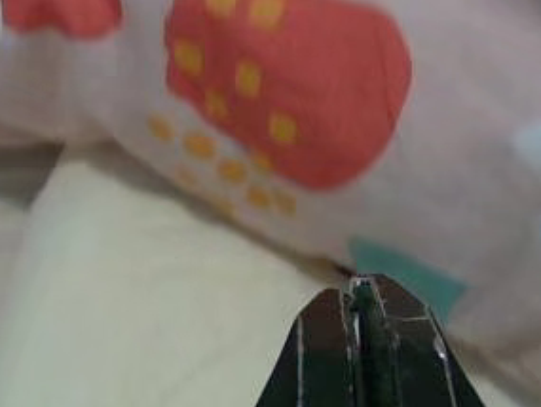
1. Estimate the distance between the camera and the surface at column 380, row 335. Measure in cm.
8.4cm
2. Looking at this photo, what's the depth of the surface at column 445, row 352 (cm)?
8.1cm
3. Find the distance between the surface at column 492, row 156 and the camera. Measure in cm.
18.7cm
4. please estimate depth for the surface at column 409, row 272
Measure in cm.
21.3cm
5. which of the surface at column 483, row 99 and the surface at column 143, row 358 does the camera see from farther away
The surface at column 143, row 358
